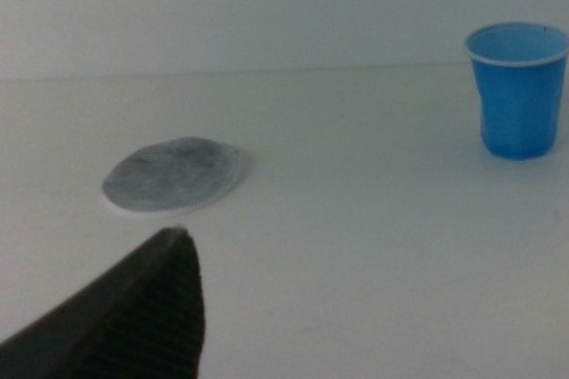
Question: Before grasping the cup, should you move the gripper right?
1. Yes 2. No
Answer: 1

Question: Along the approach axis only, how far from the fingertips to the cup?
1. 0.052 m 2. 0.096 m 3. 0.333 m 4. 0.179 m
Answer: 3

